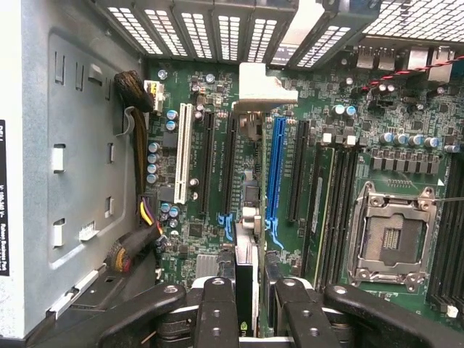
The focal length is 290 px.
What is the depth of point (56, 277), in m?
0.144
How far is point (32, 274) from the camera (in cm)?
12.6
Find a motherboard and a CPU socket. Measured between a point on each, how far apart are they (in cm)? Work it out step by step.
Motherboard: pixel (313, 166), depth: about 25.8 cm
CPU socket: pixel (392, 226), depth: about 26.2 cm
Offset across the image: about 9.3 cm
Depth offset = 26.2 - 25.8 = 0.4 cm
Total distance = sqrt(offset across the image^2 + depth offset^2) = sqrt(9.3^2 + 0.4^2) = 9.3 cm
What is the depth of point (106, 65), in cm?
18.0
